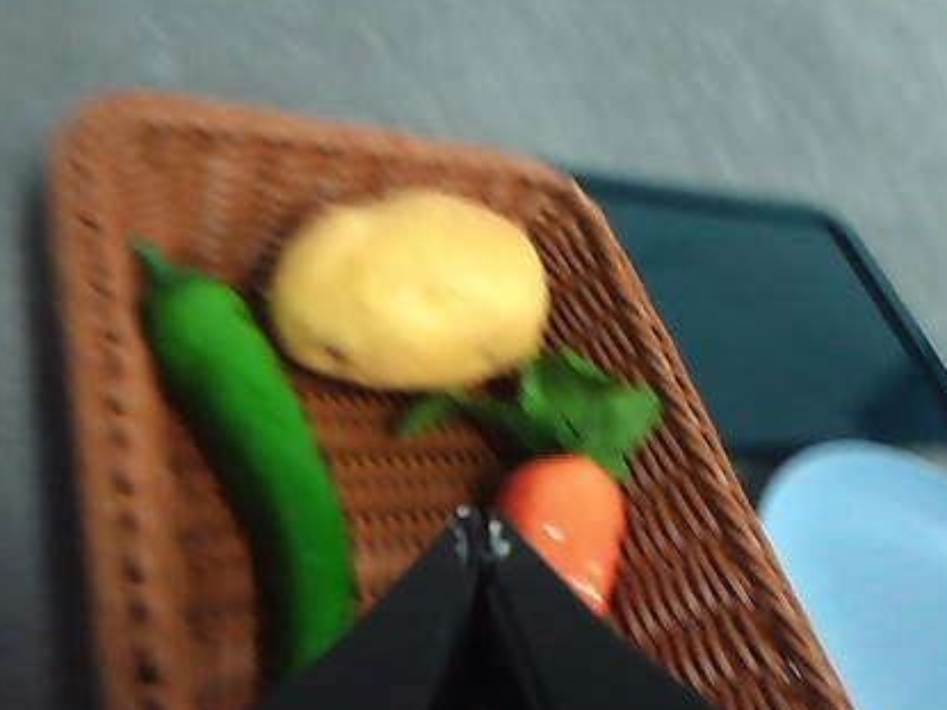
sensor-to-potato distance (cm): 30.8
the potato maximum length (cm): 8.8
the potato width (cm): 6.3
the green pepper camera depth (cm): 29.2
